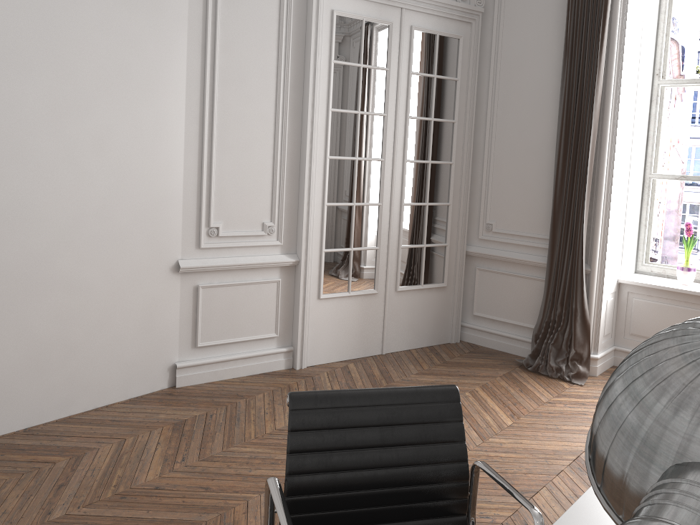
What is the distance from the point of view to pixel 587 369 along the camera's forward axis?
460 cm

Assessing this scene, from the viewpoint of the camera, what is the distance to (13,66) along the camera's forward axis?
3.08 meters

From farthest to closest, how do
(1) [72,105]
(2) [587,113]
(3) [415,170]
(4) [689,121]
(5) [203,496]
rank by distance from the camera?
(4) [689,121]
(3) [415,170]
(2) [587,113]
(1) [72,105]
(5) [203,496]

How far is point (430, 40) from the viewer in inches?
187

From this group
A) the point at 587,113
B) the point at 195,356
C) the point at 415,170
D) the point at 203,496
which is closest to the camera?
the point at 203,496

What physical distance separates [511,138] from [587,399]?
2.05 m

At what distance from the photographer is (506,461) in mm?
3366

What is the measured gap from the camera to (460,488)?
174cm

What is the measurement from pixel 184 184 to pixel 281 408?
1.50 meters

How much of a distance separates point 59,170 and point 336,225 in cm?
190

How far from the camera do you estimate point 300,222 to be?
4.40m

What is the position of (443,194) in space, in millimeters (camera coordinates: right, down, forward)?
(757, -549, 5075)

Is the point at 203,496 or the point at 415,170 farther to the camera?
the point at 415,170

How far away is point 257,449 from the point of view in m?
3.36

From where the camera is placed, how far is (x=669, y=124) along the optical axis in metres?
7.31

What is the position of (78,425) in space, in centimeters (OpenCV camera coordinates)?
(-147, 88, 352)

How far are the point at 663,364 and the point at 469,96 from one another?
16.0ft

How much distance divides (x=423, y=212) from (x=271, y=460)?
2425mm

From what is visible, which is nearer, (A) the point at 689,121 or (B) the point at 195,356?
(B) the point at 195,356

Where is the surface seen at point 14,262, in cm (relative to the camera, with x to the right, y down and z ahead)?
(-171, 0, 326)

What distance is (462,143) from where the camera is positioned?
5.09 metres

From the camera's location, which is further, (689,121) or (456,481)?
(689,121)

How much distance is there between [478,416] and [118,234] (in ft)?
7.83
